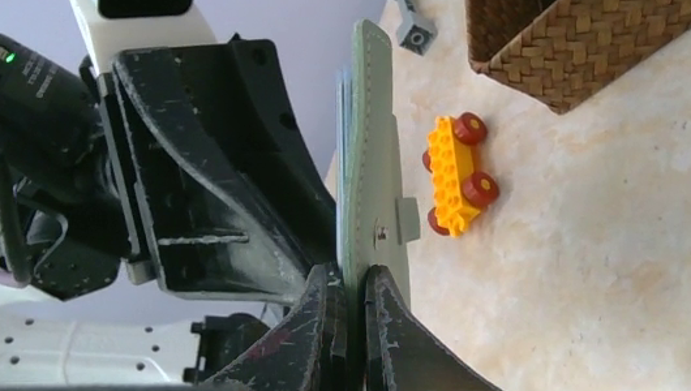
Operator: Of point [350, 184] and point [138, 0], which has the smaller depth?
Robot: Point [350, 184].
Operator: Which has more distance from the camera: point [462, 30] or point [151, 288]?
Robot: Point [151, 288].
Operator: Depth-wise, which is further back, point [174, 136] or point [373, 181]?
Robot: Point [174, 136].
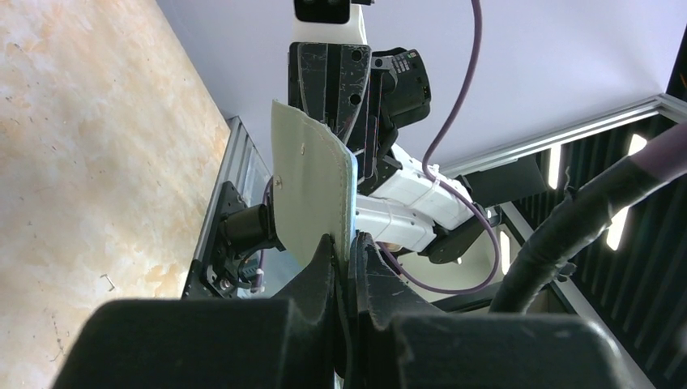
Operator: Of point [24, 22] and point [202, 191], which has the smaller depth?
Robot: Point [24, 22].
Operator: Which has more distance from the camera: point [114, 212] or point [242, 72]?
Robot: Point [242, 72].
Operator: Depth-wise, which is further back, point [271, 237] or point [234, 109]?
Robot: Point [234, 109].
